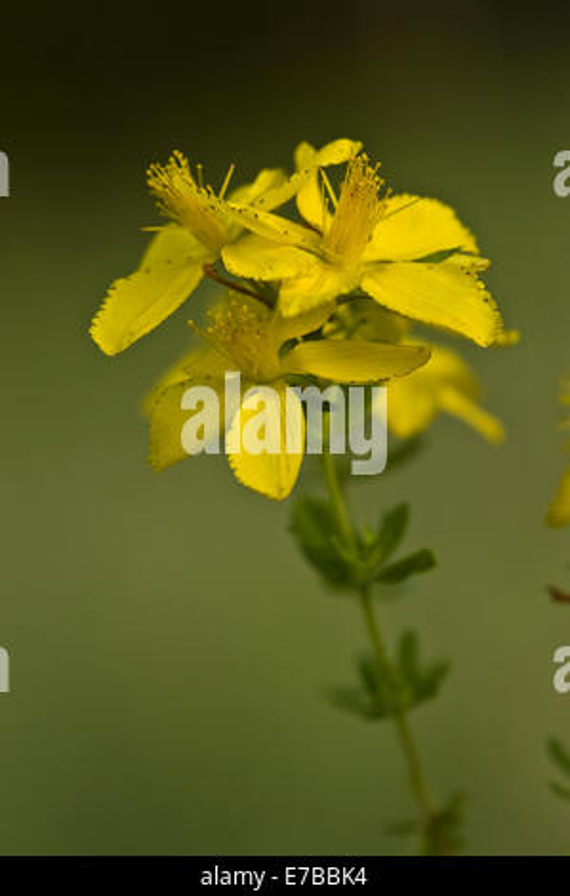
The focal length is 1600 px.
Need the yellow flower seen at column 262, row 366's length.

Approximately 39 mm.

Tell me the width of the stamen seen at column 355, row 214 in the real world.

6 mm, roughly.

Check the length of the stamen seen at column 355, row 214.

Probably 15 mm.

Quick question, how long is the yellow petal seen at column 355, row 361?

I'd say 19 mm.

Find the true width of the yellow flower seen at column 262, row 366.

I'd estimate 27 mm.

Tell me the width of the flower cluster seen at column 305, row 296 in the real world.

About 53 mm across.

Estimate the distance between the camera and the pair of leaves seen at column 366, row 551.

Somewhere near 241 mm.

